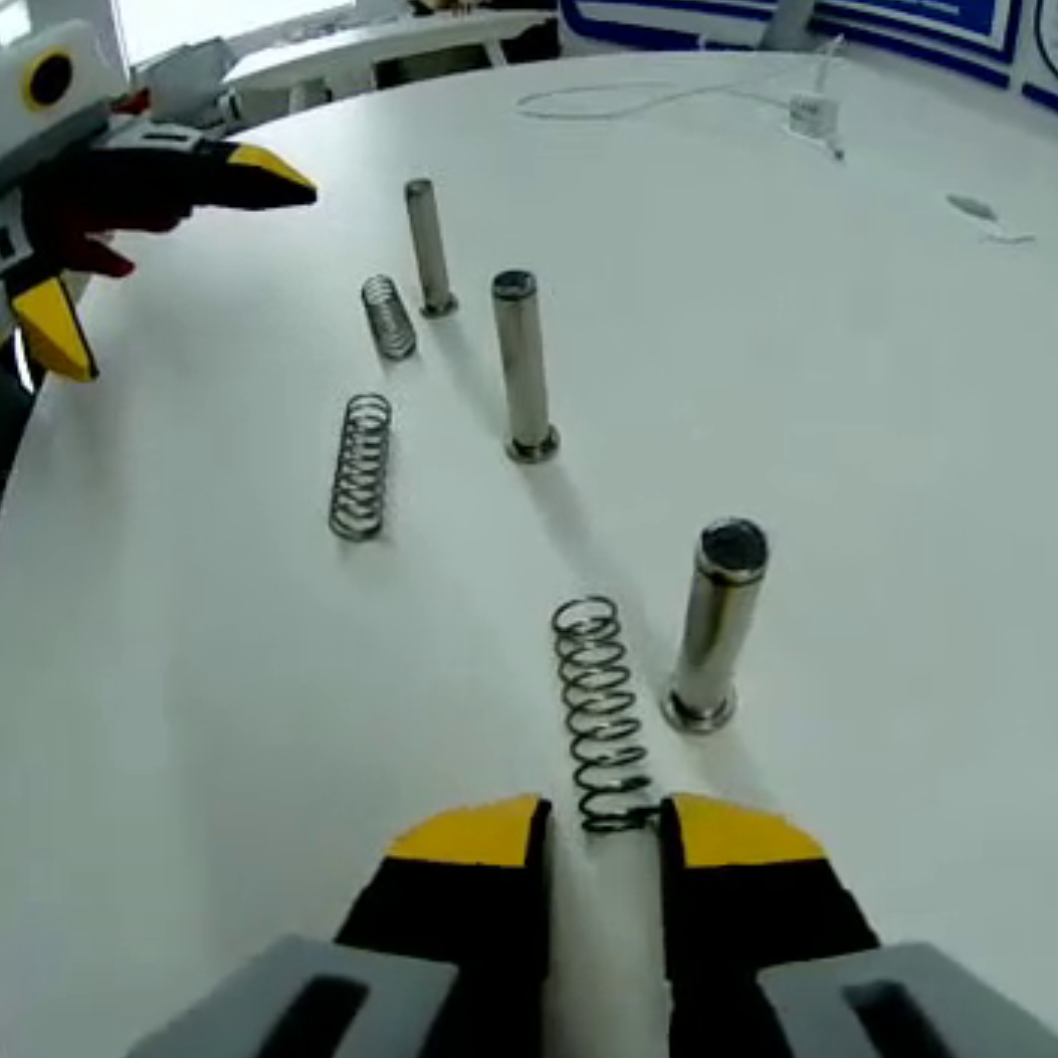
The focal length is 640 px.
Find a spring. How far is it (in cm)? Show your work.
Position in the image: (601, 703)
Opposite edges: (565, 720), (636, 708)
Span in pixels = sqrt((636 - 565)^2 + (720 - 708)^2) = 72 px
Real span: about 1.6 cm
Distance from the camera = focal length * real span / span in pixels = 640 * 1.6 / 72 = 14.2 cm
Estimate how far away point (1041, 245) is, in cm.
33.8
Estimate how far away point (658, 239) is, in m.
0.30
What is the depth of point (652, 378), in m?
0.22
